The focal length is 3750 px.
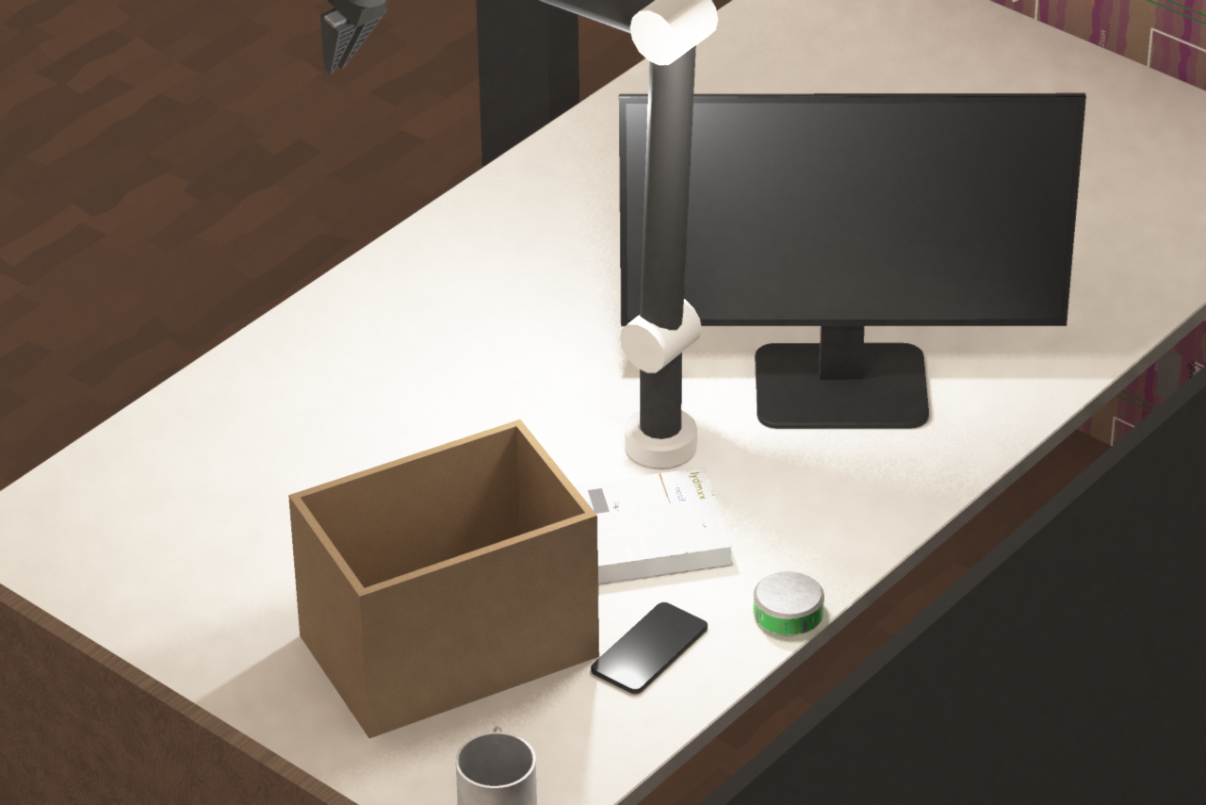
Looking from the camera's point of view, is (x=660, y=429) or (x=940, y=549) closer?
(x=660, y=429)

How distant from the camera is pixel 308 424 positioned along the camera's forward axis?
4.80 metres

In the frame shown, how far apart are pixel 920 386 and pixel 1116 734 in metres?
0.63

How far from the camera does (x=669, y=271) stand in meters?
4.54

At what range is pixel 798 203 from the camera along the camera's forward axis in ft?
15.28

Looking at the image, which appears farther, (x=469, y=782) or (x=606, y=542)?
(x=606, y=542)

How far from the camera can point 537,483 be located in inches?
174.58

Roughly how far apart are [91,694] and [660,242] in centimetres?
91.2

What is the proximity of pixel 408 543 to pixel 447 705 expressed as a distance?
0.21m

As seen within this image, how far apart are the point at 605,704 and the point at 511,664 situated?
4.72 inches

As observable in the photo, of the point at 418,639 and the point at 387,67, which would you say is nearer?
the point at 418,639

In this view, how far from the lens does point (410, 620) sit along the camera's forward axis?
4.27 m

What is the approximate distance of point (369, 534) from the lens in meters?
4.43

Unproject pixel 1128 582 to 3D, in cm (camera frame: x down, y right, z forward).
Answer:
(20.3, 59.3, 423.3)

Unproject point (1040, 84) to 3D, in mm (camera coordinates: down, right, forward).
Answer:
(-457, 629, 5389)

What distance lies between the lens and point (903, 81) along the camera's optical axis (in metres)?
5.40

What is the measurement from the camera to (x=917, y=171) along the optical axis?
15.173ft
